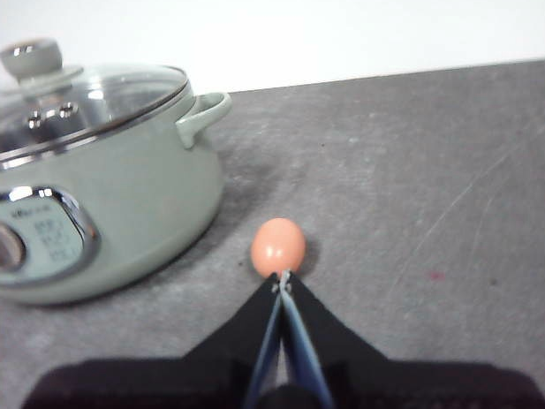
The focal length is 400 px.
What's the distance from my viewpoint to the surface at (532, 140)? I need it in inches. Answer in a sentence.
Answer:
The surface at (532, 140) appears at a camera distance of 17 inches.
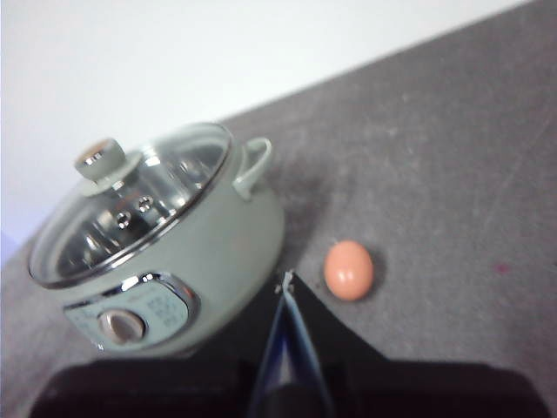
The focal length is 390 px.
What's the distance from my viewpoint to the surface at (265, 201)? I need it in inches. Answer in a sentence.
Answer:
The surface at (265, 201) appears at a camera distance of 16 inches.
